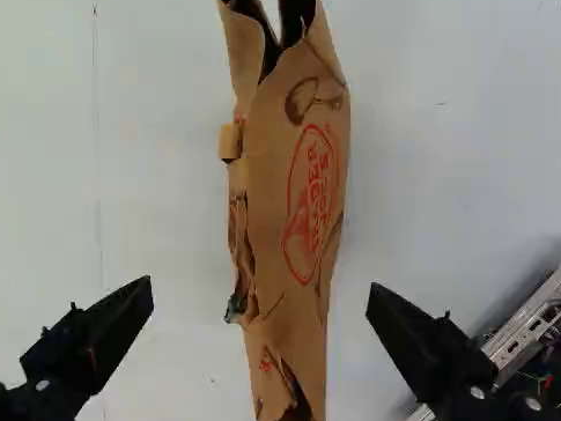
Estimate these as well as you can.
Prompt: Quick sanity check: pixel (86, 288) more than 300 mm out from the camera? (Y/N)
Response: Y.

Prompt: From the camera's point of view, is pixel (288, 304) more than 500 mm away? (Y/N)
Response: N.

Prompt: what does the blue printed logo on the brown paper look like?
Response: it's not blue, the logo is a red oval

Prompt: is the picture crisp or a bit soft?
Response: a bit soft and low-res

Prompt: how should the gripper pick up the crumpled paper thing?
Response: gently, across its narrow width

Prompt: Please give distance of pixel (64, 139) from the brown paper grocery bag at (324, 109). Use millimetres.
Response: Roughly 499 mm.

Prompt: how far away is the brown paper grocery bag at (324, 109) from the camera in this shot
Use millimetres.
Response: Roughly 300 mm.

